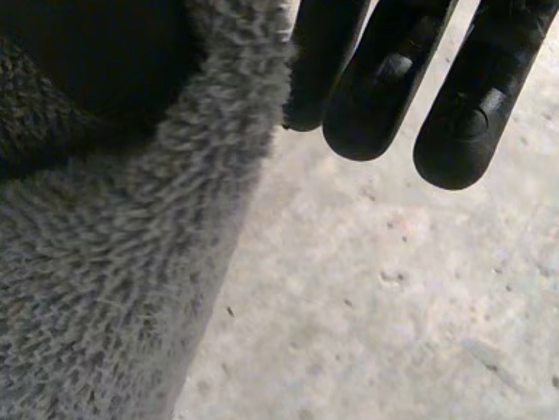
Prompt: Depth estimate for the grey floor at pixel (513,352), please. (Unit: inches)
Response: About 23.4 inches

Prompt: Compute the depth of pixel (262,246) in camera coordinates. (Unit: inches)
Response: About 24.9 inches

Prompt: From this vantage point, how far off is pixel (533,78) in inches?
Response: About 27.9 inches

